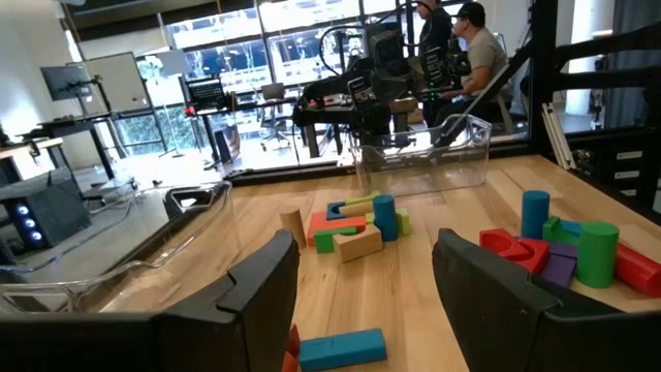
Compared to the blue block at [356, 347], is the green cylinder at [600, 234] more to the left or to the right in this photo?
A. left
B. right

B.

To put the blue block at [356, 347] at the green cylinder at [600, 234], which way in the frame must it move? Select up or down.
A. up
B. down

A.

